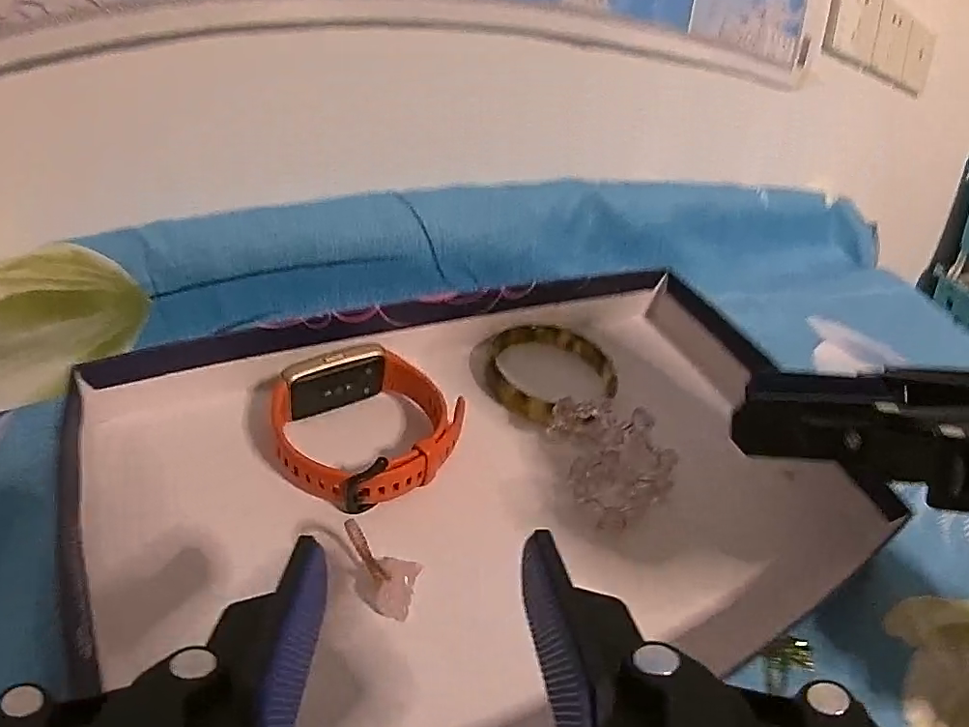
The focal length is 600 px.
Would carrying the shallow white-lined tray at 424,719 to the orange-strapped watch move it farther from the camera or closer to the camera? Farther
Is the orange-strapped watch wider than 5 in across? No
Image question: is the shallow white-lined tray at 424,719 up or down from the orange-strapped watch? Down
